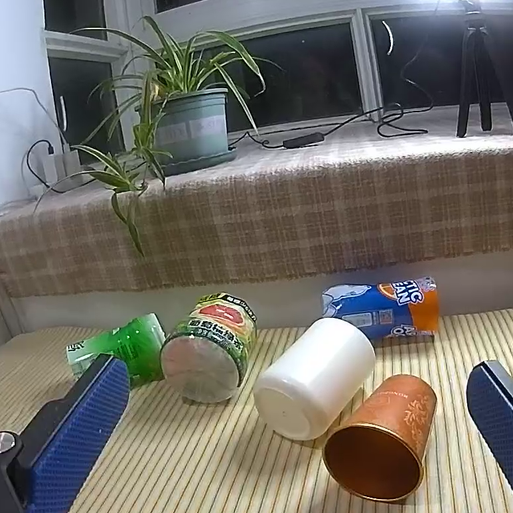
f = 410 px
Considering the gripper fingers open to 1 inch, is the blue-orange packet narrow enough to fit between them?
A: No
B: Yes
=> A: No
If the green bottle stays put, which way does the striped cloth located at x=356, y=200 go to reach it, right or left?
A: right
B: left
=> B: left
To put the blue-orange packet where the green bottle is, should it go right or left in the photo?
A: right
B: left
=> B: left
